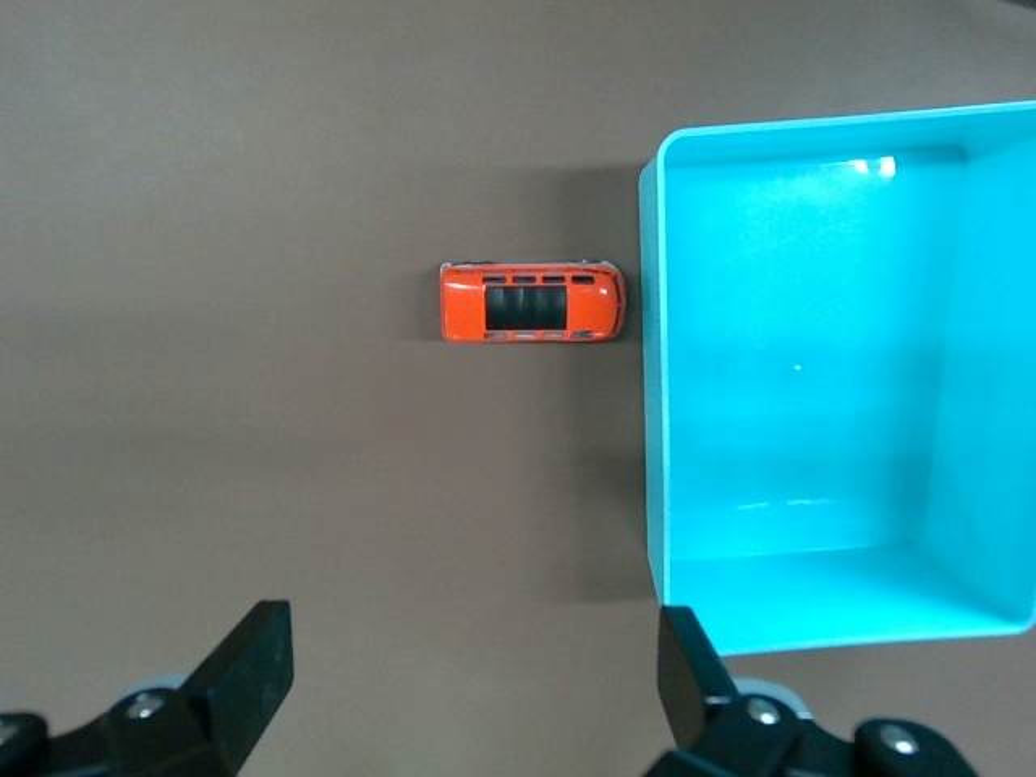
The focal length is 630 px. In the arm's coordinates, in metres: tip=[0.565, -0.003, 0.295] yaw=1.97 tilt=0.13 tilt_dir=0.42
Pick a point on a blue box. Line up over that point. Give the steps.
Blue box: at (839, 266)
Going straight down, the gripper lands at: (501, 374)
Gap right in the picture ≈ 0.239 m
Gap up in the picture ≈ 0.074 m
Picture right, in the arm's axes = (cos(yaw), sin(yaw)) = (cos(1.97), sin(1.97)) = (-0.389, 0.921)
Picture up, in the arm's axes = (-sin(yaw), cos(yaw)) = (-0.921, -0.389)
Move = gap right · picture right + gap up · picture up = 0.239 · (-0.389, 0.921) + 0.074 · (-0.921, -0.389) = (-0.161, 0.191) m
Goal = tip + move = (0.565, -0.003) + (-0.161, 0.191) = (0.404, 0.188) m
Distance to move = √((-0.161)² + 0.191²) = 0.250 m
Lined up already (within 0.02 m)? 0.250 ≥ 0.02, so no
